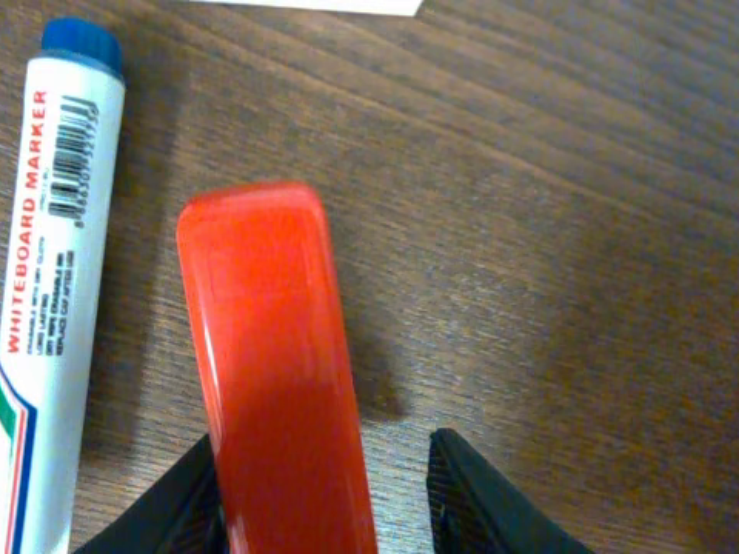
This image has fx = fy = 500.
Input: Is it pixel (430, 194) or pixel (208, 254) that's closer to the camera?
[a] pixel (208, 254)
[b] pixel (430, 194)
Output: [a]
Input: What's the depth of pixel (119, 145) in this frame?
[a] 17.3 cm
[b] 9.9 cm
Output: [b]
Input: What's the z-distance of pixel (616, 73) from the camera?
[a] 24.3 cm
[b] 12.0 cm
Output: [b]
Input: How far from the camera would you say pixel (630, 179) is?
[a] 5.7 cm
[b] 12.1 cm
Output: [b]
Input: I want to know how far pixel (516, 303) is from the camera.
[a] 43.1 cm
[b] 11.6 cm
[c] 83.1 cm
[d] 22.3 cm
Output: [b]
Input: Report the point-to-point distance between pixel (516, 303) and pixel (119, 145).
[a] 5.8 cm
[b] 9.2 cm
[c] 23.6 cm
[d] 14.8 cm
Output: [b]
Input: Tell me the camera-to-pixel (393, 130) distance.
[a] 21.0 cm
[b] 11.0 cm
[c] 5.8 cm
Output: [b]
